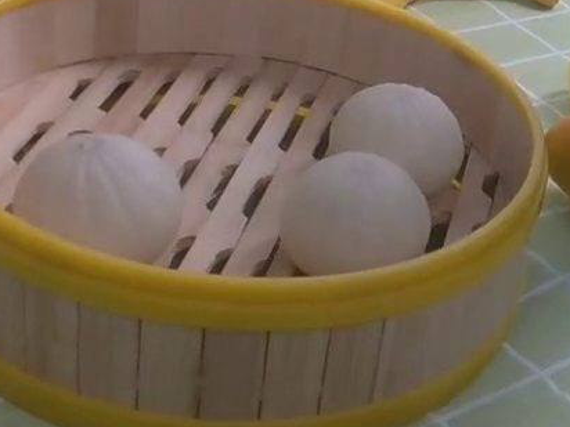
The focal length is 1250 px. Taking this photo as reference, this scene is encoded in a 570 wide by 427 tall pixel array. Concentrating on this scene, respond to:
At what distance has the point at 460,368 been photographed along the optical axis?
1.393 feet

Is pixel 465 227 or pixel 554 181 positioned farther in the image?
pixel 554 181

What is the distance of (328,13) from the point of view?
54.2cm

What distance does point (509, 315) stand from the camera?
446 mm

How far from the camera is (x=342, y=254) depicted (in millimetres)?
414

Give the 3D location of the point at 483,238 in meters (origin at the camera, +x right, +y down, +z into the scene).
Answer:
(0.063, 0.008, 0.399)

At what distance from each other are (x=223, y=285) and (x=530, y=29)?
1.241ft

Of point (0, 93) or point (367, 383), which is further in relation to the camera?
point (0, 93)

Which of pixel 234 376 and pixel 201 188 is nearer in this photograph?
pixel 234 376

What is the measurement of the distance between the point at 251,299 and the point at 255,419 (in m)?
0.047

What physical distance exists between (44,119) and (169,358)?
0.158 metres

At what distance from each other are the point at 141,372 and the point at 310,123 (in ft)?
0.564

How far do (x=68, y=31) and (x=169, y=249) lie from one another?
139 millimetres

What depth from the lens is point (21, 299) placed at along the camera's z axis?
1.274 ft

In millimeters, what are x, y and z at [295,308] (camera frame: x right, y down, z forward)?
(3, 28, 370)

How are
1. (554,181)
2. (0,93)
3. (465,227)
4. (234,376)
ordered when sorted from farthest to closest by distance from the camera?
(554,181), (0,93), (465,227), (234,376)

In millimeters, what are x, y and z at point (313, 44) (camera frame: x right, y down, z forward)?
(12, -74, 551)

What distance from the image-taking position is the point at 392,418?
0.410 m

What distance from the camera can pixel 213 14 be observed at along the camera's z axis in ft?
1.802

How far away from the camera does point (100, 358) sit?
38.7 cm

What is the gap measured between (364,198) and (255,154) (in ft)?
0.309

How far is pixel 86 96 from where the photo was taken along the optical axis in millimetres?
523

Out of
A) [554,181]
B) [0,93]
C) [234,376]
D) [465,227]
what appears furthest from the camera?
[554,181]
